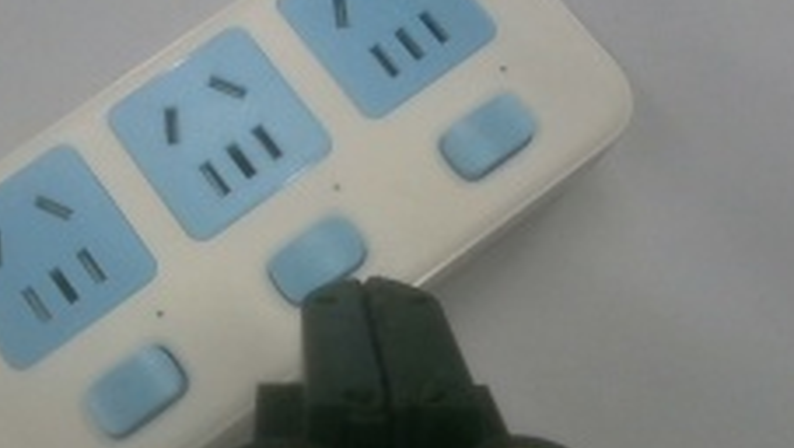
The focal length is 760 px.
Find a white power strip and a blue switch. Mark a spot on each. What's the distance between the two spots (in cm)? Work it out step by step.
White power strip: at (43, 348), depth ≈ 14.4 cm
Blue switch: at (491, 134), depth ≈ 14.9 cm
Offset in the image plane ≈ 9.6 cm
Depth offset = 14.9 − 14.4 = 0.5 cm
Total distance = √(offset in the image plane² + depth offset²) = √(9.6² + 0.5²) = 9.6 cm
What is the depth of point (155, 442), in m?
0.141
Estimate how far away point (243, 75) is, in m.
0.153
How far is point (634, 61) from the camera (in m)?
0.185
